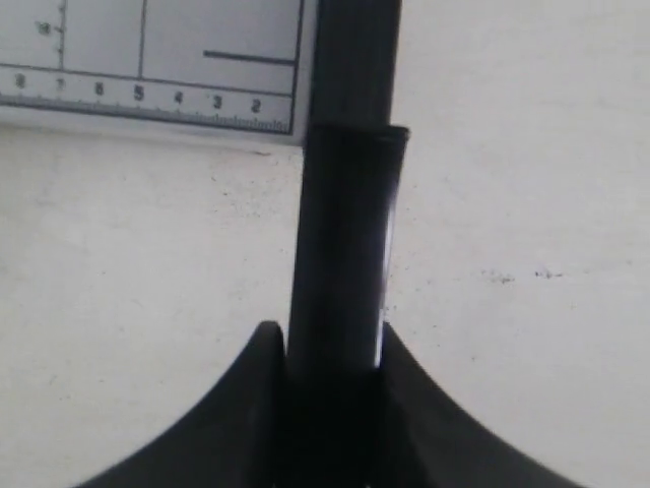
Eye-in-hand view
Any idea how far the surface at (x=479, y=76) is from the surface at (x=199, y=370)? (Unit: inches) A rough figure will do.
About 5 in.
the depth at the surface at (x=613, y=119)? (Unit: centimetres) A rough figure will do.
About 17 cm.
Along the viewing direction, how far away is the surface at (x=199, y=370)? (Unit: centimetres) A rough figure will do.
About 18 cm.
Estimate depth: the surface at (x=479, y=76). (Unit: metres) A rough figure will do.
About 0.17 m.
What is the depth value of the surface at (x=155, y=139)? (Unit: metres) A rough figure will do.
About 0.17 m.
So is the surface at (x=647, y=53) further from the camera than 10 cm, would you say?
Yes.
